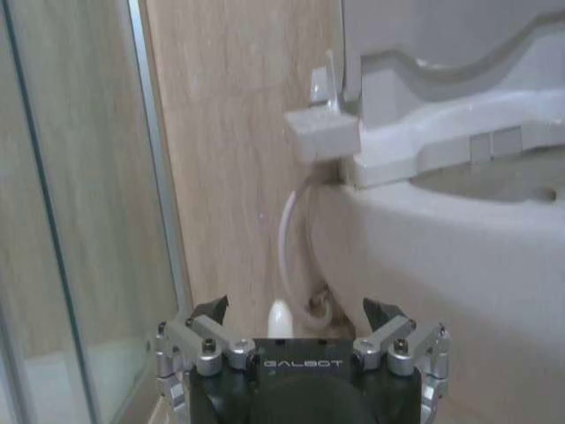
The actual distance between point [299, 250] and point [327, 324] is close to 6 inches.
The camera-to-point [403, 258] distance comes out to 11 inches.
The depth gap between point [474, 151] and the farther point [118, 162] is 8 inches.
